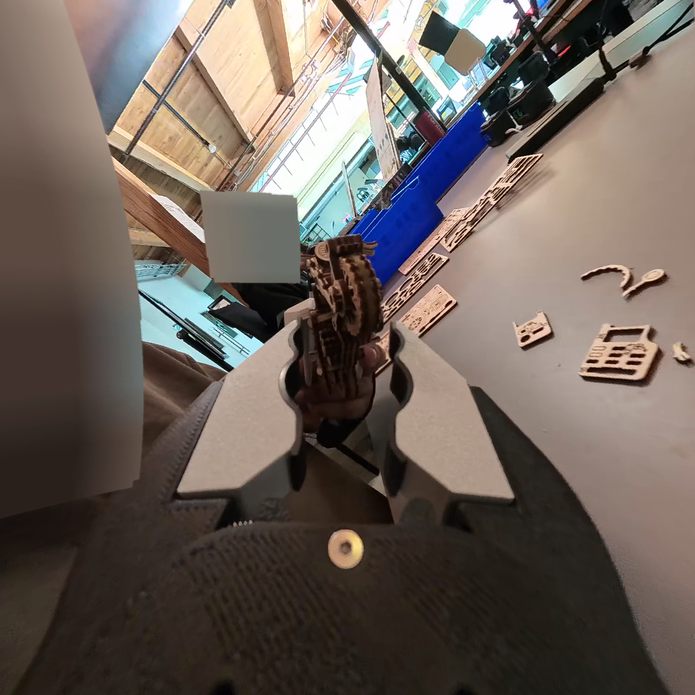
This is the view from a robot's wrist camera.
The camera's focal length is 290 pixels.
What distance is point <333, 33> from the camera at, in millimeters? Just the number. 4693
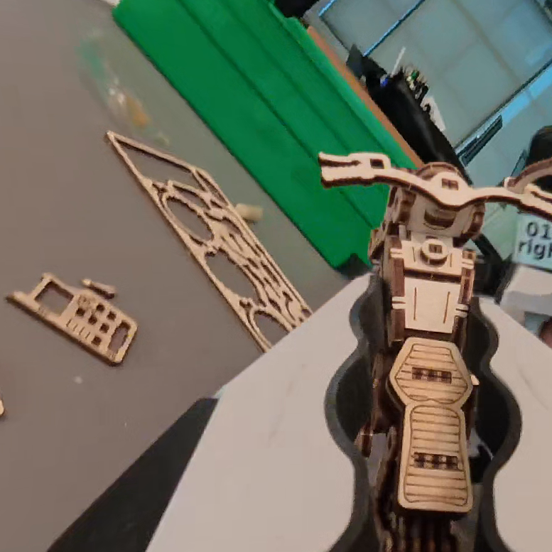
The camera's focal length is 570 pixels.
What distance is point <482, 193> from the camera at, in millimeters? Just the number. 138
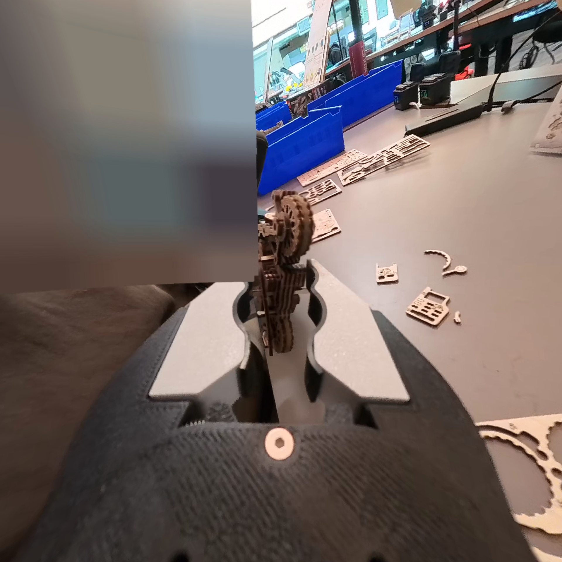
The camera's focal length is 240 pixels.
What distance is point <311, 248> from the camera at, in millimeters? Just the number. 373
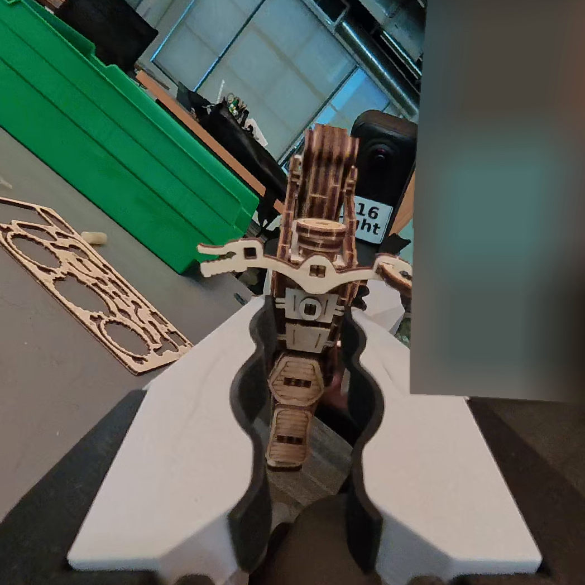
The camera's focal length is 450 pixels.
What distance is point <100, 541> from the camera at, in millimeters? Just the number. 63
